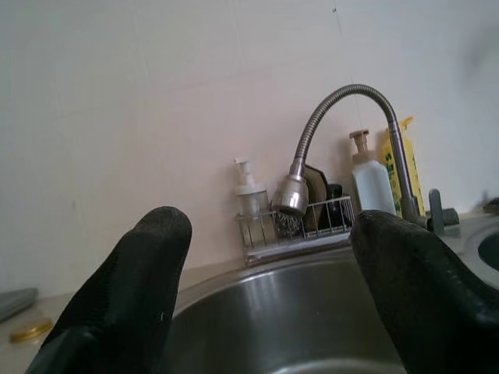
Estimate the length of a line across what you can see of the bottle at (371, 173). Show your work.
True span ≈ 5.4 cm
Edges: (353, 178), (386, 170)
Span in the image = sqrt((386 - 353)^2 + (178 - 170)^2) = 34 px
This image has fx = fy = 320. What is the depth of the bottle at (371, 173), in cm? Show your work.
Distance = focal length * true span / span in the image = 320 * 5.4 / 34 = 50.8 cm
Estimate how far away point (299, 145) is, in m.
0.393
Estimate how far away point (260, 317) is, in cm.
48.6
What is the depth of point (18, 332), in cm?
43.4
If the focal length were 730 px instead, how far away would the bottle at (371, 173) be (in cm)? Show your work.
Distance = focal length * true span / span in the image = 730 * 5.4 / 34 = 115.9 cm
